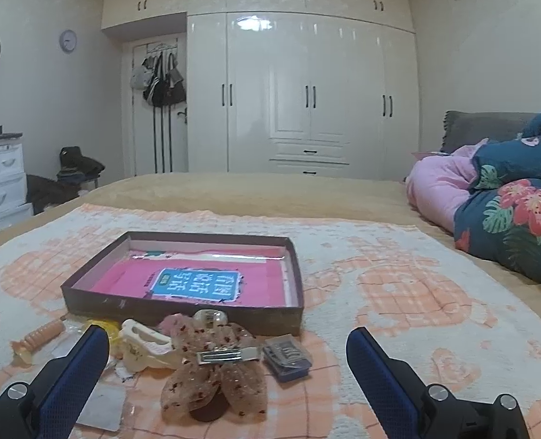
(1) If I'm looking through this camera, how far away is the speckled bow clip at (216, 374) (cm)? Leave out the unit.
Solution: 19.4
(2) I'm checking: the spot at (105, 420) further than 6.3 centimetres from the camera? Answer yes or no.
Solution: yes
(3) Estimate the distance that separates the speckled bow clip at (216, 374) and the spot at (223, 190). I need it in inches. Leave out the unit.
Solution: 40.3
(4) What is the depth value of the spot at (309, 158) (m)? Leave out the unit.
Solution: 2.803
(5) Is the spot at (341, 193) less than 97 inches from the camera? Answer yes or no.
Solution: yes
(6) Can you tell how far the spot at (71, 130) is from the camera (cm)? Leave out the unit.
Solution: 218.2
